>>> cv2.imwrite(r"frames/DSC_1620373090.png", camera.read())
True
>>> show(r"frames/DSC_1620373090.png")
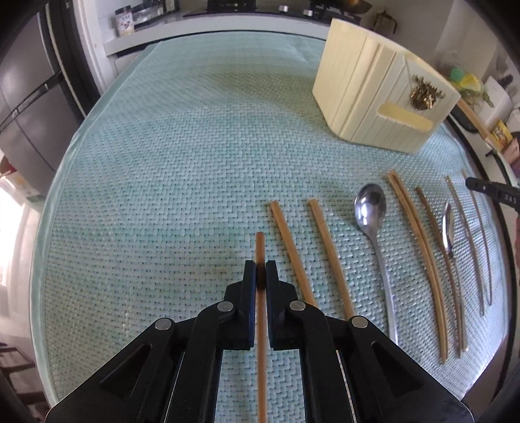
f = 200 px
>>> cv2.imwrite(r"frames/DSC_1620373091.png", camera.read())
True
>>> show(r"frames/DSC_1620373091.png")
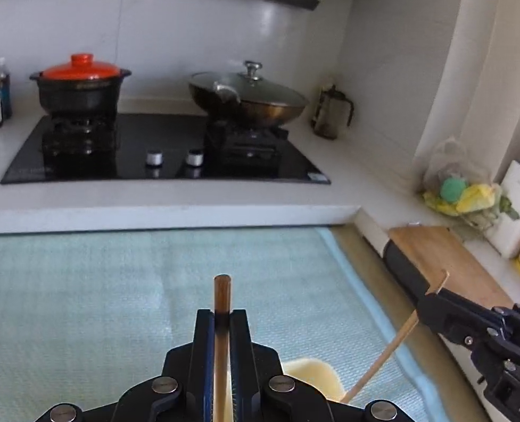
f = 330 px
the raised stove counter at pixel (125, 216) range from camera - 21.4 inches
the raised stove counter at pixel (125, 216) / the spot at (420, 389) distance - 22.6 inches
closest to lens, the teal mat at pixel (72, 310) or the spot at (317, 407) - The spot at (317, 407)
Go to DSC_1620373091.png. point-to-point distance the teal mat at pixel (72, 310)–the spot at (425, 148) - 36.2 inches
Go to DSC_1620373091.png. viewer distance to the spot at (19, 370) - 11.5 inches
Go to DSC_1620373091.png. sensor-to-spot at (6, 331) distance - 12.9 inches
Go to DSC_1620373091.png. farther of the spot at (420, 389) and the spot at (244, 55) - The spot at (244, 55)
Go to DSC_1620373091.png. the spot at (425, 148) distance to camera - 33.1 inches
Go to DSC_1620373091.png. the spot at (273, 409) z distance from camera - 2.7 inches
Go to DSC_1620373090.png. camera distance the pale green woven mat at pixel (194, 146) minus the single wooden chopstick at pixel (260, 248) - 2.0 inches
